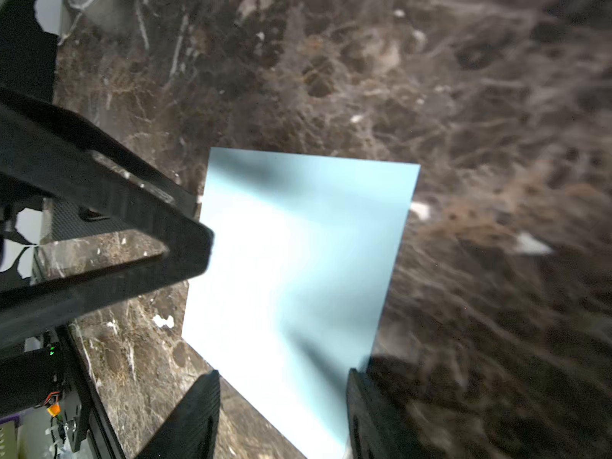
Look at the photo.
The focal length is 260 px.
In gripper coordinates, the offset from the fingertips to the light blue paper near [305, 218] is 1.0 centimetres to the right, 4.3 centimetres up and 4.3 centimetres forward.
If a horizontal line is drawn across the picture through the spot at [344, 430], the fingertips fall above it.
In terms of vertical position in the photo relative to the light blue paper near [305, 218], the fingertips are further down.
